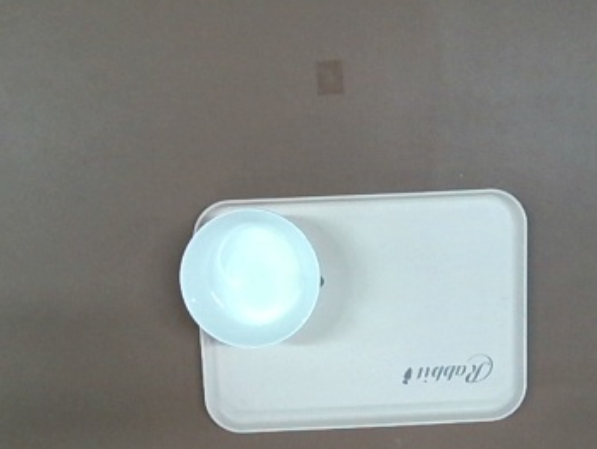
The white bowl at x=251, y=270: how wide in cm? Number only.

12.0

